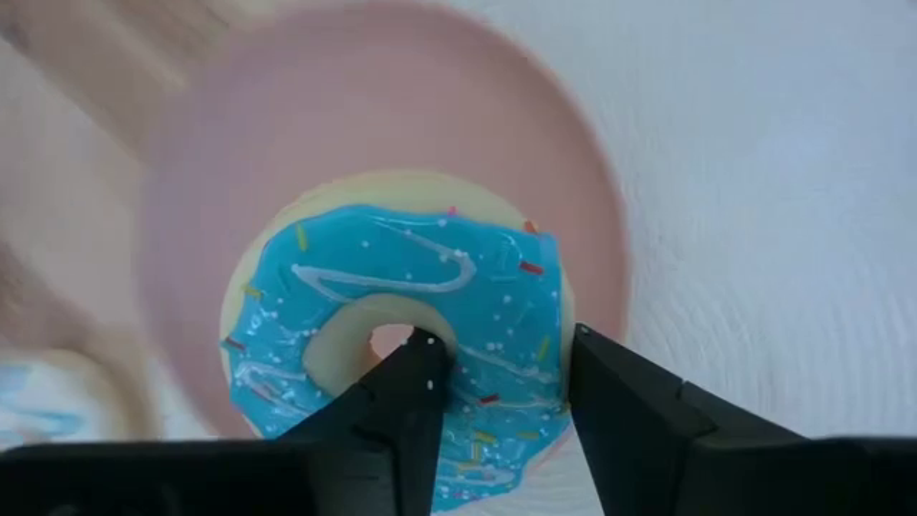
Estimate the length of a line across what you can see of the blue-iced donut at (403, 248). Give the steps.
Real size ≈ 7.2 cm
Edges: (244, 257), (563, 394)
Apparent size = sqrt((563 - 244)^2 + (394 - 257)^2) = 347 px
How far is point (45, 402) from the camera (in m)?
0.21
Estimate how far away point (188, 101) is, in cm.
17.7
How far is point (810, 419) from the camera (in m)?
0.17
